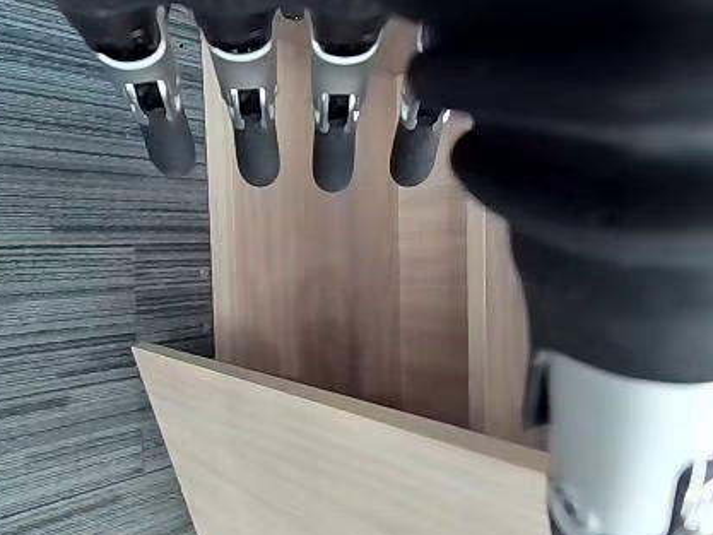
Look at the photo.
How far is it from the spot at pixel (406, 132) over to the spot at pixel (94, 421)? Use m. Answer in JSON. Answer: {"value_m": 0.647}
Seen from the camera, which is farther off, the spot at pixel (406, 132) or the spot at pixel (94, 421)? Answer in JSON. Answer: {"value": "spot at pixel (94, 421)"}
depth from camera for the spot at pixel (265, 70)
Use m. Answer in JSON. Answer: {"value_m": 0.143}
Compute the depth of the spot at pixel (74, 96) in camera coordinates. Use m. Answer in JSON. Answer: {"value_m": 0.623}
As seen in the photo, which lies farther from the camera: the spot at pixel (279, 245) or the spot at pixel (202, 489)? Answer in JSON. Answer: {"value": "spot at pixel (279, 245)"}
